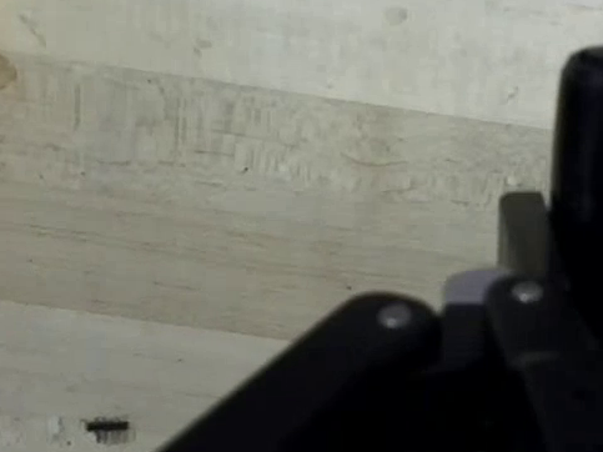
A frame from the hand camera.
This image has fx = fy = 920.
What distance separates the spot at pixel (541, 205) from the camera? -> Somewhere near 15.7 centimetres.
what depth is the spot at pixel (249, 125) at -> 32.1 centimetres.
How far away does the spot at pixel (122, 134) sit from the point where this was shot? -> It's roughly 33.0 centimetres from the lens.
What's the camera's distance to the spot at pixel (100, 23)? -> I'd estimate 31.8 centimetres.
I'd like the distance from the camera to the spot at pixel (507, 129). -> I'd estimate 30.5 centimetres.
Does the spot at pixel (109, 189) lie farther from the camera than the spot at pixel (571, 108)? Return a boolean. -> true
